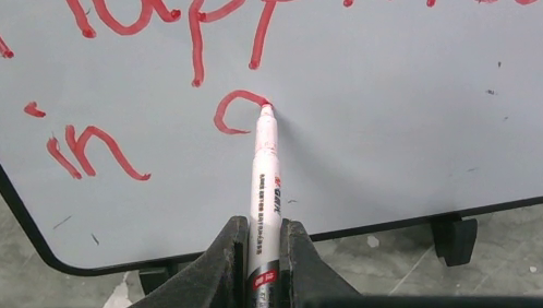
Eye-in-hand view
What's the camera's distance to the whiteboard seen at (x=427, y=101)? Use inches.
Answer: approx. 7.8 inches
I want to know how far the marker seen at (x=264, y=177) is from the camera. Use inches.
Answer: approx. 6.2 inches
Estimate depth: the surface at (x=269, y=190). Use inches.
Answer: approx. 6.0 inches
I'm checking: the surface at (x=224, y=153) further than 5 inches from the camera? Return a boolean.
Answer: true
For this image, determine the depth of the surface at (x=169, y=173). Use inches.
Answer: approx. 8.2 inches
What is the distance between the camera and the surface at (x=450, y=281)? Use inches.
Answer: approx. 10.4 inches
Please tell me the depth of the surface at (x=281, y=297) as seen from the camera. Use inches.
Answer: approx. 4.5 inches
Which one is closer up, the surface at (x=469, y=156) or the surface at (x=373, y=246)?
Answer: the surface at (x=469, y=156)
